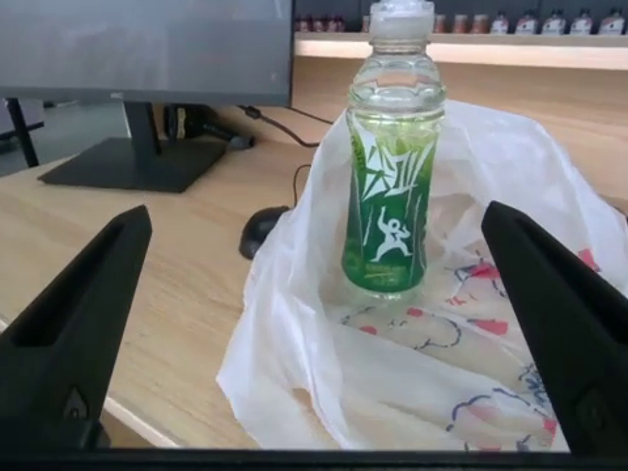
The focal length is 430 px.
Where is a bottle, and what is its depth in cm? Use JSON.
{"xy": [397, 90], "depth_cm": 26.4}
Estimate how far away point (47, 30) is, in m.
0.598
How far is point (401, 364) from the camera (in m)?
0.319
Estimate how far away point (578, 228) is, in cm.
32.6
